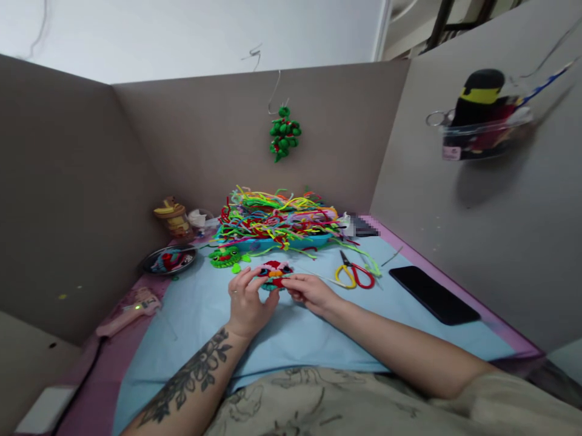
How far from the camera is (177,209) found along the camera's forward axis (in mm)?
576

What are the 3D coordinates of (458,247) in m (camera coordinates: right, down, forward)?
(0.365, 0.086, 0.460)

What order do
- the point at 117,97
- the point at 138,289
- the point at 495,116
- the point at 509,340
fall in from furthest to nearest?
the point at 117,97 > the point at 138,289 > the point at 509,340 > the point at 495,116

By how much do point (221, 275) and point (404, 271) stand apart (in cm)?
47.3

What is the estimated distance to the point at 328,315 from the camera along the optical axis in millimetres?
355

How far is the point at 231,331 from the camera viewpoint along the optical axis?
30.8 cm

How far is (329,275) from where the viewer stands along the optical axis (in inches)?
19.60

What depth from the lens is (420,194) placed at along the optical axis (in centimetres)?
55.1

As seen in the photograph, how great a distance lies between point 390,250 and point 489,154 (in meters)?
0.377

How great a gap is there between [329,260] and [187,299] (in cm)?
38.7

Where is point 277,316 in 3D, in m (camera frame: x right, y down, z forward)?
(-0.030, 0.261, 0.380)

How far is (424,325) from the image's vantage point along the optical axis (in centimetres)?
38.4

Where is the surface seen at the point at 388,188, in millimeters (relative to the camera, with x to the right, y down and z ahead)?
(325, -132, 684)

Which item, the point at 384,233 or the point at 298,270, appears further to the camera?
the point at 384,233

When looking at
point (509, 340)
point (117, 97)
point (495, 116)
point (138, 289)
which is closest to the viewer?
point (495, 116)

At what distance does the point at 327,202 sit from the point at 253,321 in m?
0.599

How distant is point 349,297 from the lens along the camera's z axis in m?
0.442

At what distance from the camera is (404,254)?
0.584 m

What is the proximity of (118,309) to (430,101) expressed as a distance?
3.230 ft

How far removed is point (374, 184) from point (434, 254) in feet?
1.242

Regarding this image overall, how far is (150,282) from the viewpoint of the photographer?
18.35 inches

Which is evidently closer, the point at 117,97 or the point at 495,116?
the point at 495,116

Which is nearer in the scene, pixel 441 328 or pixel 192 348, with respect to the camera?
pixel 192 348
